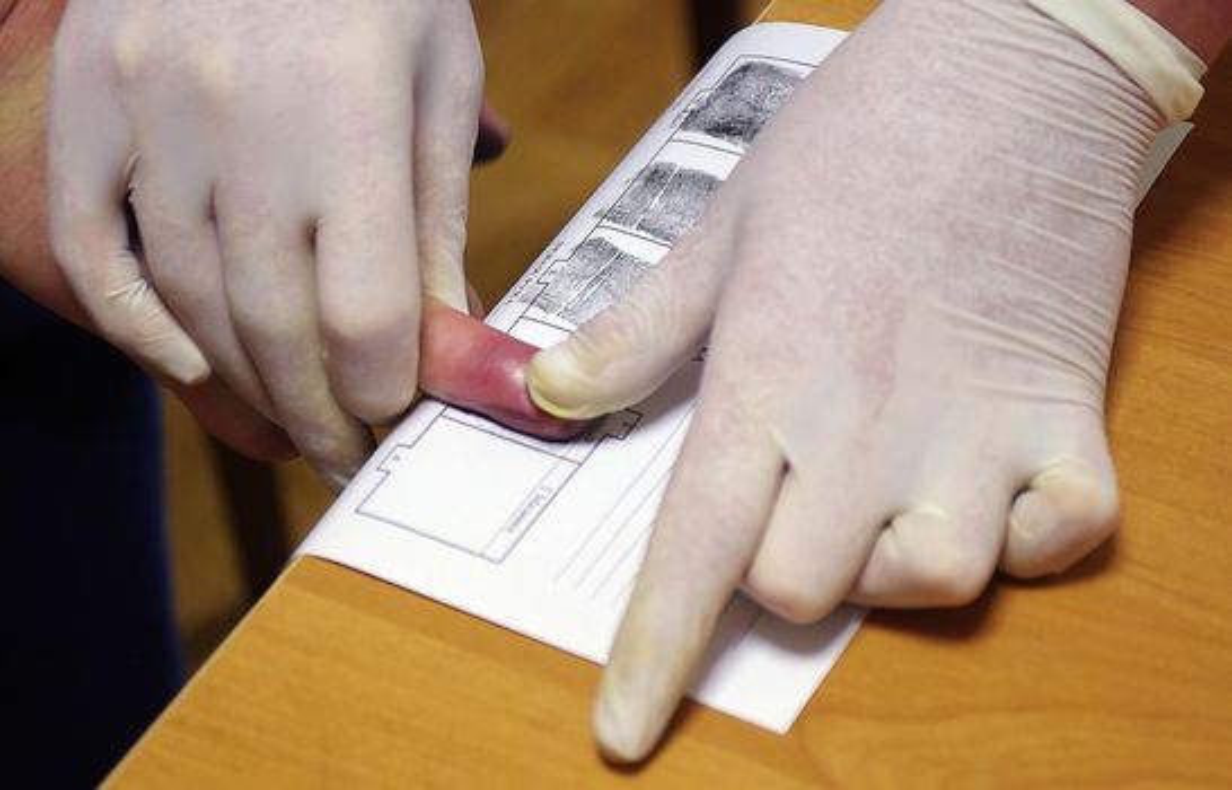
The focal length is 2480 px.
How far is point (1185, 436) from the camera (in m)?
0.637
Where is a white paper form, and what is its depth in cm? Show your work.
Location: (619, 470)
Edges: (524, 633), (748, 30)
Size in the image = √((748 - 524)² + (633 - 30)²) = 643 px
Actual size ≈ 16.5 cm
Depth = focal length · actual size / size in the image = 2480 · 16.5 / 643 = 63.6 cm
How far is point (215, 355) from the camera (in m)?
0.712
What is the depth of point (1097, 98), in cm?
64.9
